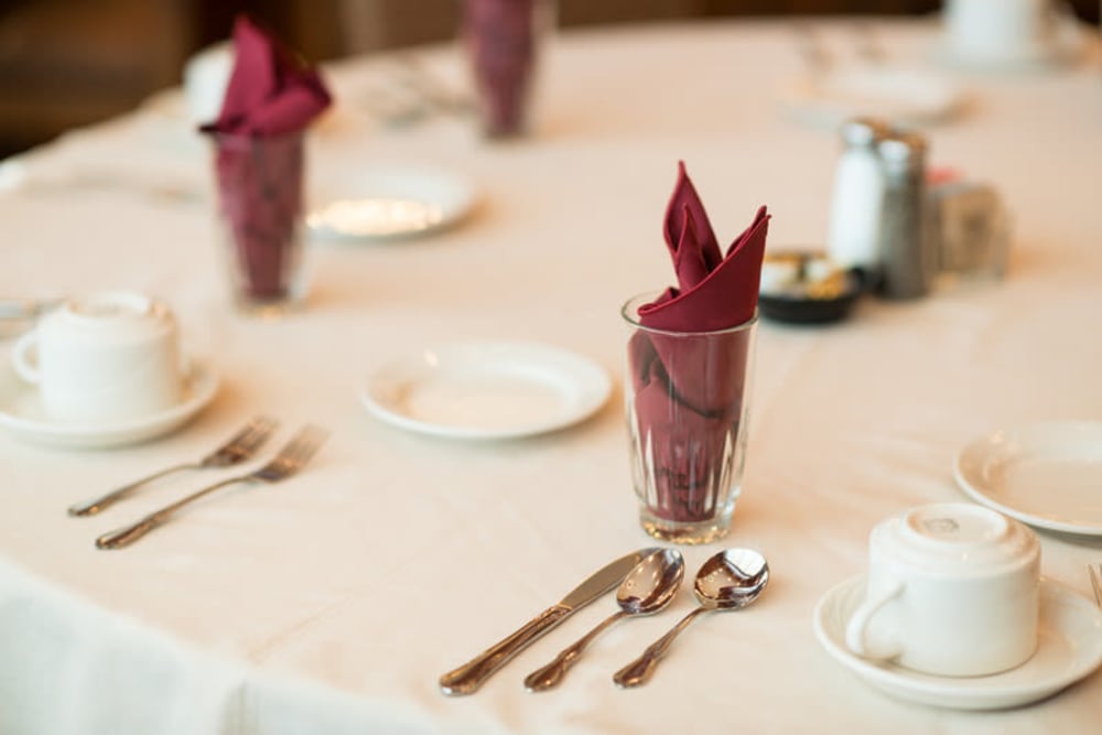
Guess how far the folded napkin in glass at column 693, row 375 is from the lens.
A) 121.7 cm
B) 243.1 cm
A) 121.7 cm
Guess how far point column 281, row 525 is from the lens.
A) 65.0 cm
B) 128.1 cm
B) 128.1 cm
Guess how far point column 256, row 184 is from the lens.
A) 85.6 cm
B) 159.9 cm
B) 159.9 cm
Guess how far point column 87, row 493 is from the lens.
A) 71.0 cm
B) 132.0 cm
B) 132.0 cm
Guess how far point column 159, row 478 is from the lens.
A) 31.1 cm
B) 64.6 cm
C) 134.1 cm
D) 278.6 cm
C) 134.1 cm
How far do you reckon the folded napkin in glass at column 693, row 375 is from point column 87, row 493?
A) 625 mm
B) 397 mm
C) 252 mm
B) 397 mm
